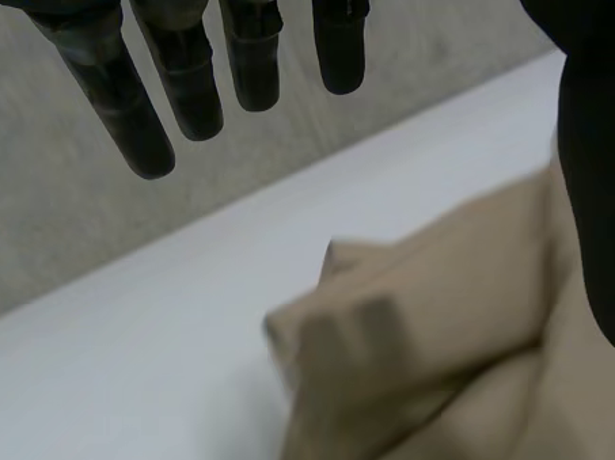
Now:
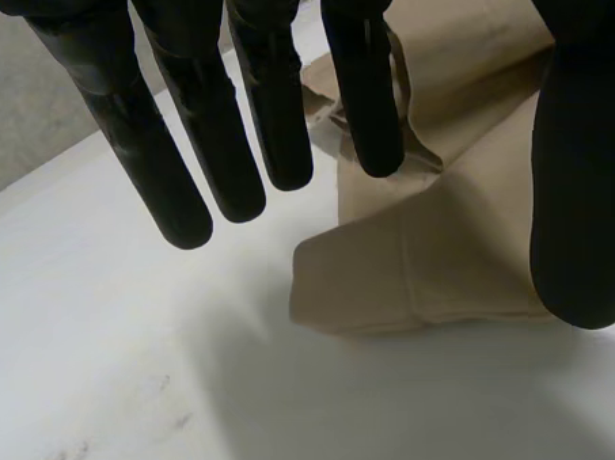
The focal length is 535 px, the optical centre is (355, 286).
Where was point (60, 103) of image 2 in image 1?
[141, 208]
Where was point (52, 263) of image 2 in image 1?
[118, 369]
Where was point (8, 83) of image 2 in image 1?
[100, 188]
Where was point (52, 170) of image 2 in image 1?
[124, 267]
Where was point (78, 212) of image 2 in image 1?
[145, 318]
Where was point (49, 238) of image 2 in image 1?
[117, 340]
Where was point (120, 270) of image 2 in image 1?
[180, 388]
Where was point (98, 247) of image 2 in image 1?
[162, 359]
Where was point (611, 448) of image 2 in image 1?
out of view
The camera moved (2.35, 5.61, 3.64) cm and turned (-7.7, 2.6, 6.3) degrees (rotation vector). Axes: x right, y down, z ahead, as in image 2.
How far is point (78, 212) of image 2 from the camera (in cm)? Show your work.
Match in image 1: (145, 318)
Lens distortion: small
With the camera's turn undone = (145, 318) rotated by (7.7, -2.6, -6.3) degrees = (118, 271)
Disparity in y = 271 - 212 = 59 px
Pixels from centre = 271 - 286 = -15 px
Depth = (focal length * move down - pixels from centre * move ahead) / disparity = (535 * 5.61 - (-15) * 3.64) / 59 = (3001.35 - (-54.6)) / 59 = 3055.95 / 59 = 51.8 cm
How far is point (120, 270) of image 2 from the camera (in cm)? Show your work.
Match in image 1: (180, 388)
Lens distortion: small
With the camera's turn undone = (180, 388) rotated by (7.7, -2.6, -6.3) degrees = (165, 336)
Disparity in y = 336 - 270 = 66 px
Pixels from centre = 336 - 286 = 50 px
Depth = (focal length * move down - pixels from centre * move ahead) / disparity = (535 * 5.61 - 50 * 3.64) / 66 = (3001.35 - 182) / 66 = 2819.35 / 66 = 42.7 cm
